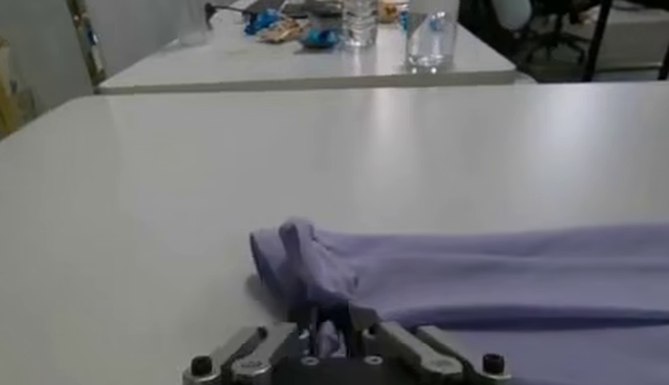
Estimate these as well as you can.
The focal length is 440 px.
- pixel x=109, y=181 distance from lens (millimetres): 368
- distance from camera to pixel x=330, y=203 (millimetres): 330
- distance pixel x=266, y=78 to pixel x=368, y=28 (millimetres): 228
- camera-to-pixel x=554, y=217 distance (millimetres): 308
- pixel x=368, y=28 vs pixel x=355, y=207 depth delta (millimetres): 423
- pixel x=196, y=91 range from camera (millimetres): 620
